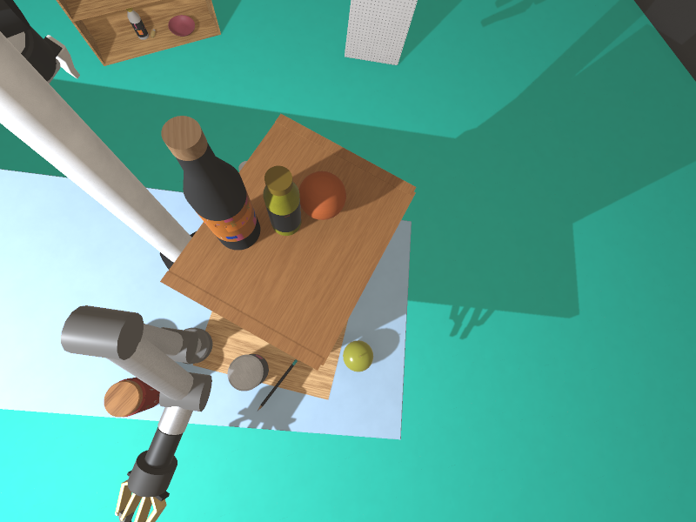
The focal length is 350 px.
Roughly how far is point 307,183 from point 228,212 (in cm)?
13.0

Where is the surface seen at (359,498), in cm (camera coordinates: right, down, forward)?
(5.1, 104.1, 153.0)

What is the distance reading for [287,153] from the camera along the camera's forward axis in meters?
0.53

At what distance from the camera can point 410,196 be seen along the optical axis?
0.54m

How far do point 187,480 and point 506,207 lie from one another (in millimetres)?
2052

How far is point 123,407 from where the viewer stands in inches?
27.08

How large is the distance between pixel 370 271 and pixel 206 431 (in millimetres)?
1420

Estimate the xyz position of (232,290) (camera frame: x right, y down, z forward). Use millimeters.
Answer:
(-157, 40, 475)

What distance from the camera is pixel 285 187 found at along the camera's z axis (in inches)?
14.84

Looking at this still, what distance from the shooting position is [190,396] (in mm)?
602

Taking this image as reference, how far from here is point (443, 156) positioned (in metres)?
2.00

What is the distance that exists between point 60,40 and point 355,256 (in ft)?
8.05

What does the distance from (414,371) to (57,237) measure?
1452mm

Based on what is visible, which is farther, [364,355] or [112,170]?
[364,355]

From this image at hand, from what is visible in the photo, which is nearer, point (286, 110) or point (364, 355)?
point (364, 355)

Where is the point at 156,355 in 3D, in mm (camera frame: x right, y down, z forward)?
(-288, 142, 525)

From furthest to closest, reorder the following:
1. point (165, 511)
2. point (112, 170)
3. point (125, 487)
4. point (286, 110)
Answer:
1. point (286, 110)
2. point (165, 511)
3. point (125, 487)
4. point (112, 170)

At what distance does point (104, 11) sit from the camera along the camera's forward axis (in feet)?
5.51

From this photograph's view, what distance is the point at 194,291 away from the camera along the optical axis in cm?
46.9

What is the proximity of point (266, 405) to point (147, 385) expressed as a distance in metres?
0.26

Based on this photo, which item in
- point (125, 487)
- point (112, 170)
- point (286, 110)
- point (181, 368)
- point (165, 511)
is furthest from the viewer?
point (286, 110)

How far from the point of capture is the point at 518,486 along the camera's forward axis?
161.0 centimetres
